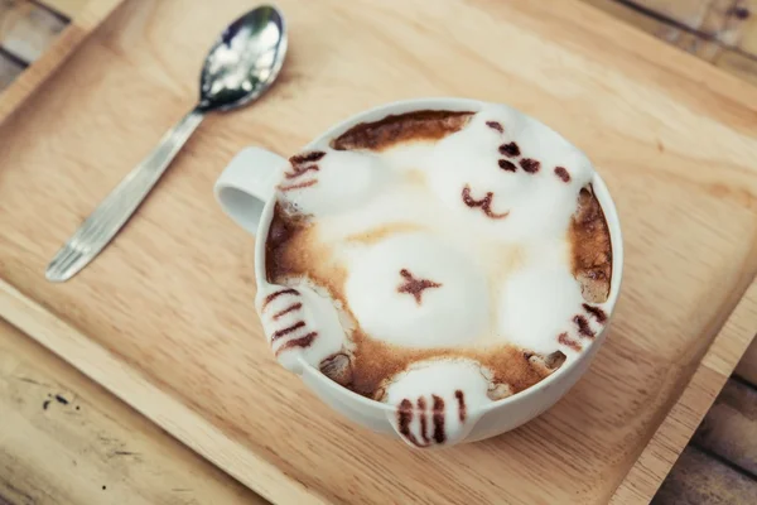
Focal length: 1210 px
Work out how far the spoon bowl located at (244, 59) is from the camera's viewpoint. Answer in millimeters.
I'd say 406mm.

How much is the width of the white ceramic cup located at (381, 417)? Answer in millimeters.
Close to 104mm.

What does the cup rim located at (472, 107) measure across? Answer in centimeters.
About 9.7cm across.

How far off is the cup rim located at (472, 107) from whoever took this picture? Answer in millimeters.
335mm.

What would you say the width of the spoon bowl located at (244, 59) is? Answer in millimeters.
That'd be about 23mm.

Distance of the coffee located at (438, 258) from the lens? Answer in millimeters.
Around 312mm.

